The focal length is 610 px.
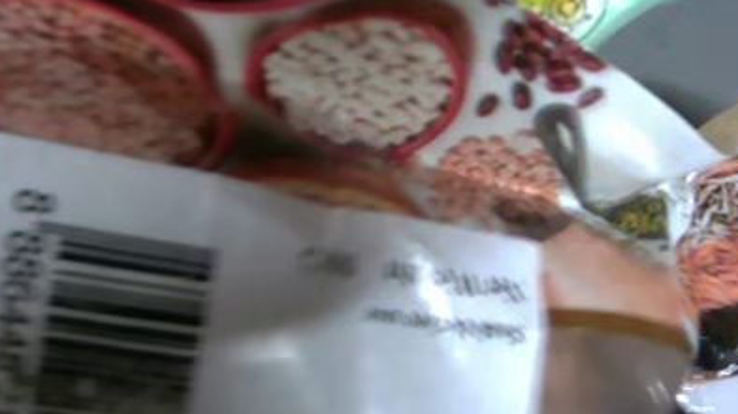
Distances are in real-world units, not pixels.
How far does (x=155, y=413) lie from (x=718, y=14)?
3.93 inches

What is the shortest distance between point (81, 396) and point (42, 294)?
1.1cm

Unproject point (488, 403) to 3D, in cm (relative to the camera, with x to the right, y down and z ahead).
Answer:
(1.3, 2.1, 6.6)

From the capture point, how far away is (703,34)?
101 mm

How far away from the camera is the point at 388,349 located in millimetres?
64

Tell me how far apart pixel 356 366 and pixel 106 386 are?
2.5 cm

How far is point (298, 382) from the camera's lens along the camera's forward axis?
2.42 inches

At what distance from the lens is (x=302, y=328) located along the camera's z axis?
0.204 ft

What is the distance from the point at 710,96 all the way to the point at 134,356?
0.312ft

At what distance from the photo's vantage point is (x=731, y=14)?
0.100 meters

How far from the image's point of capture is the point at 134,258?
0.199 ft

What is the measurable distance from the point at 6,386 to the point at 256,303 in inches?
1.05

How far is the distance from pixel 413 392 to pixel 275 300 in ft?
0.057

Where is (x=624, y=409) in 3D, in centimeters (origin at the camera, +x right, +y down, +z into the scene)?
(2.9, 2.4, 7.3)

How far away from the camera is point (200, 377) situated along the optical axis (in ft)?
0.198

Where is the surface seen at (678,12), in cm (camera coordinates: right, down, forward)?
(4.9, -3.1, 10.1)

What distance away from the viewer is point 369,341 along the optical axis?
63 mm

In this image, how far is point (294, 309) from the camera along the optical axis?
0.062 meters
